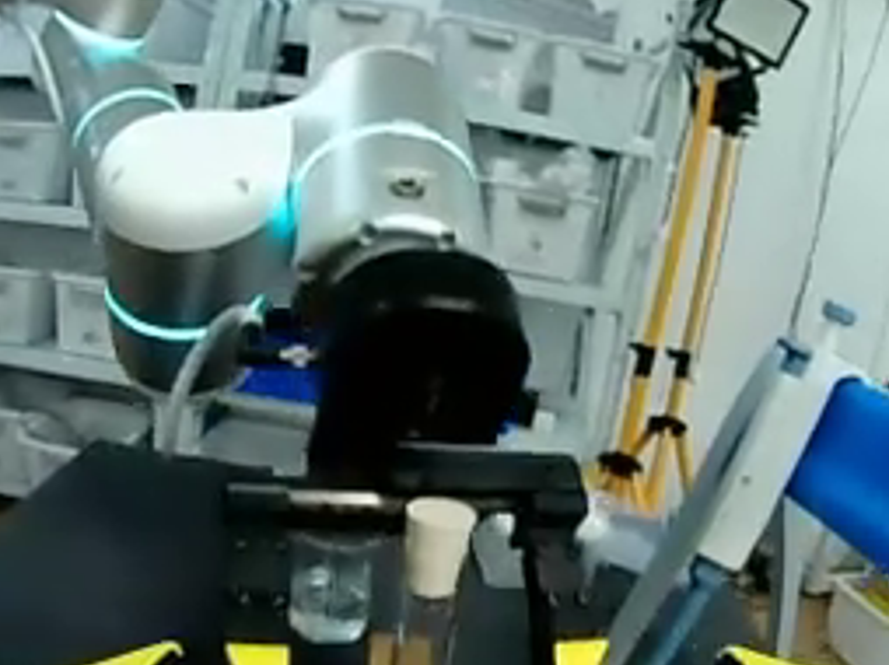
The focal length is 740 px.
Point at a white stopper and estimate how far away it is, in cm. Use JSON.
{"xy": [435, 540], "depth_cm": 21.5}
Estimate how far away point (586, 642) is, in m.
0.240
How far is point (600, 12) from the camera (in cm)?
223.6
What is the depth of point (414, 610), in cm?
22.3
